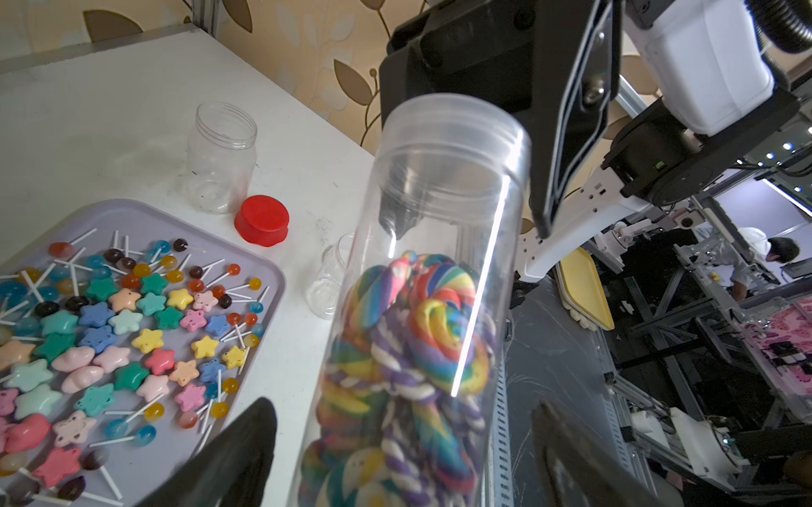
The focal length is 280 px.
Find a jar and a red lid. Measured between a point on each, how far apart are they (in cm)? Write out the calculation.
Jar: pixel (221, 155), depth ≈ 33.3 cm
Red lid: pixel (263, 219), depth ≈ 40.7 cm
Gap across the image ≈ 6.3 cm
Depth gap = 40.7 - 33.3 = 7.4 cm
Distance = sqrt(gap across the image^2 + depth gap^2) = sqrt(6.3^2 + 7.4^2) = 9.7 cm
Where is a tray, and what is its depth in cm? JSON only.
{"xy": [139, 467], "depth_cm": 24.2}
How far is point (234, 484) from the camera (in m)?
0.075
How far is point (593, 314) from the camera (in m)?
0.828
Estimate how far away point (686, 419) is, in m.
0.776
